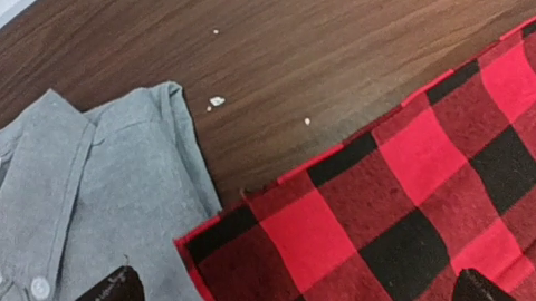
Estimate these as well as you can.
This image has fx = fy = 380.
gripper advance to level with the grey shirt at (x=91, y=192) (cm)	7.6
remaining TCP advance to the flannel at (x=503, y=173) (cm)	9.4
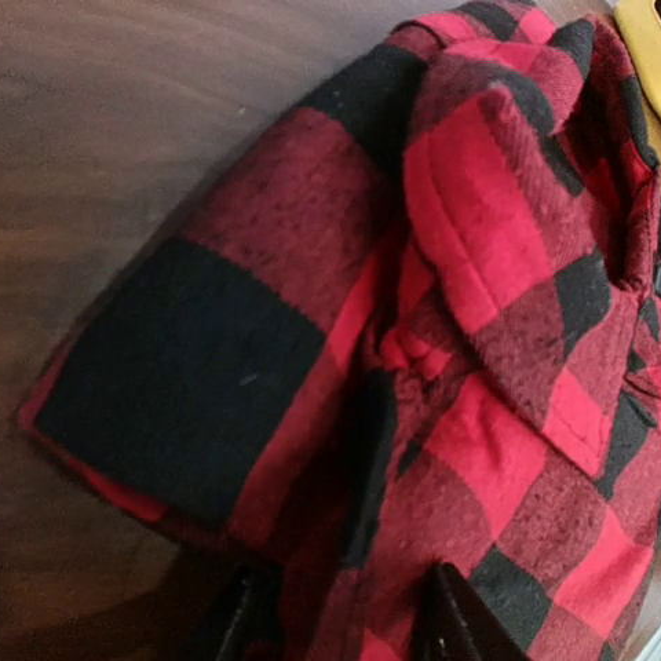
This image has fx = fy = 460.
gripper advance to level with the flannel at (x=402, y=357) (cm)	2.6
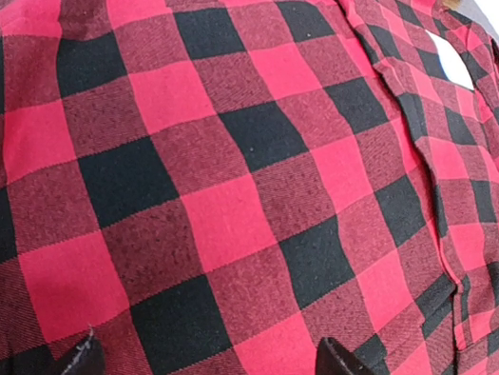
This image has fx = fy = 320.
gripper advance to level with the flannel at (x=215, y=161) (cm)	9.3
